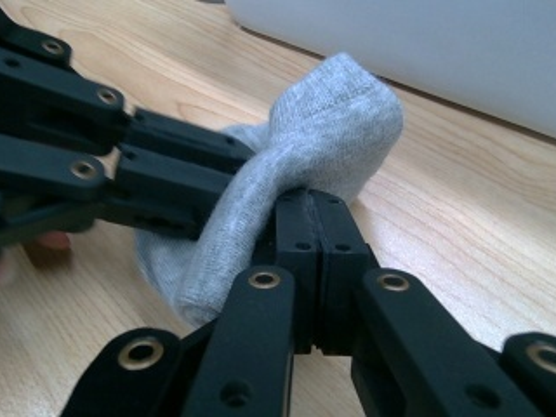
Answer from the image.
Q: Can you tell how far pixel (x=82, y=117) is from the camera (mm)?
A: Pixel (x=82, y=117) sits about 95 millimeters away.
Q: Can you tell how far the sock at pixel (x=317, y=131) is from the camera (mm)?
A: The sock at pixel (x=317, y=131) sits about 91 millimeters away.
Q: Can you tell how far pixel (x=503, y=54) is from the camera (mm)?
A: Pixel (x=503, y=54) sits about 133 millimeters away.
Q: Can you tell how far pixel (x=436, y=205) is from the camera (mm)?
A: Pixel (x=436, y=205) sits about 137 millimeters away.
